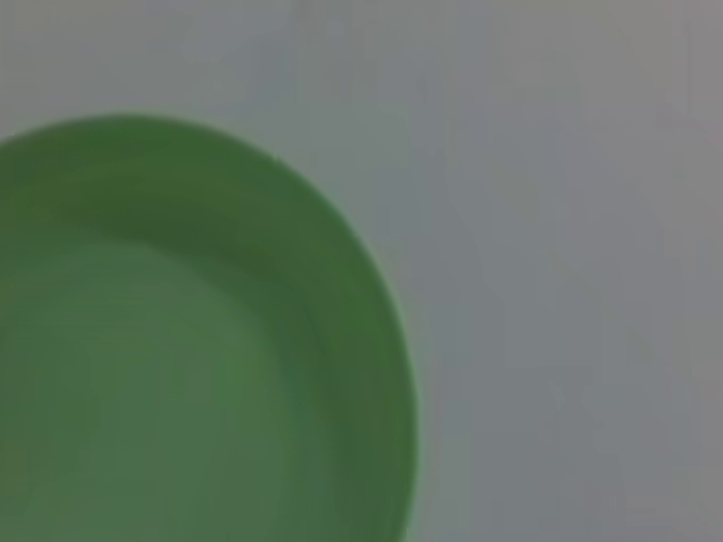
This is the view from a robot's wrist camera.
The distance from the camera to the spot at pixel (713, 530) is 58.1 centimeters.
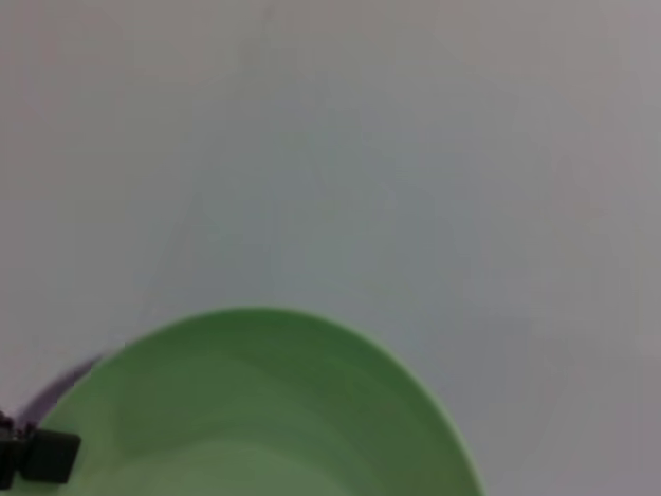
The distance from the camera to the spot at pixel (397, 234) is 51.6 centimeters.
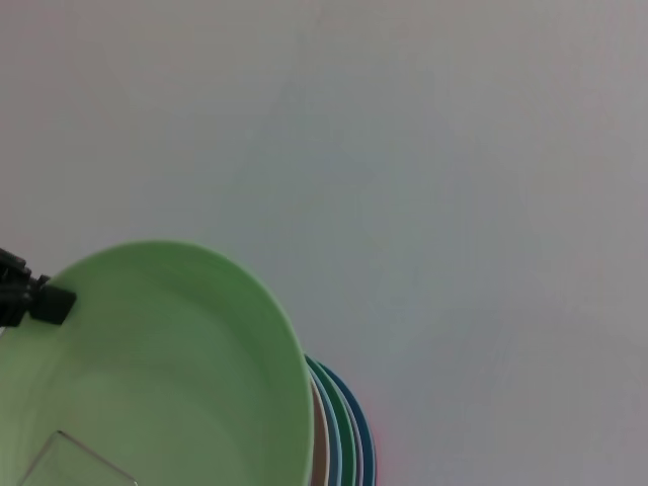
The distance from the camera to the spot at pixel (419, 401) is 54.2 centimeters.
